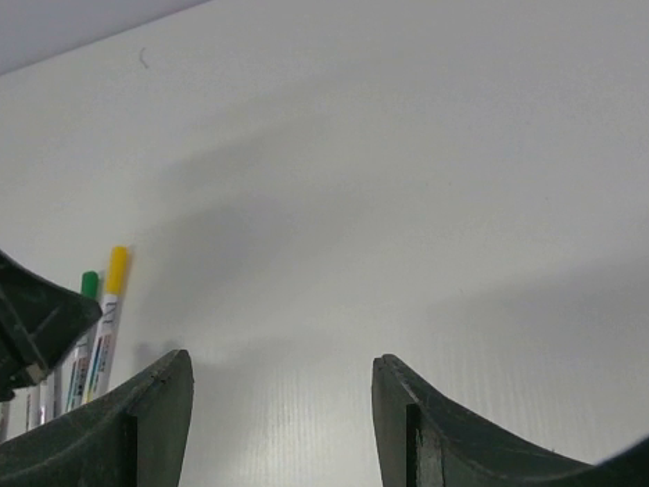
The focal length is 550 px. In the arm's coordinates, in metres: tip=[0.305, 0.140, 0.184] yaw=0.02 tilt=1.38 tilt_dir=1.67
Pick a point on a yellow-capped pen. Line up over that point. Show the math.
Yellow-capped pen: pixel (113, 296)
Where the gripper would land: (414, 471)
Error right in the picture: about -0.219 m
Error up in the picture: about 0.141 m
Picture right, in the arm's axes = (cos(yaw), sin(yaw)) = (cos(0.02), sin(0.02)) = (1.000, 0.020)
Picture up, in the arm's axes = (-sin(yaw), cos(yaw)) = (-0.020, 1.000)
Move = error right * picture right + error up * picture up = -0.219 * (1.000, 0.020) + 0.141 * (-0.020, 1.000) = (-0.222, 0.137) m
Target = tip + move = (0.305, 0.140) + (-0.222, 0.137) = (0.083, 0.277) m
Distance to move = sqrt((-0.222)^2 + 0.137^2) = 0.261 m
Lined up already (within 0.02 m)? 0.261 >= 0.02, so no
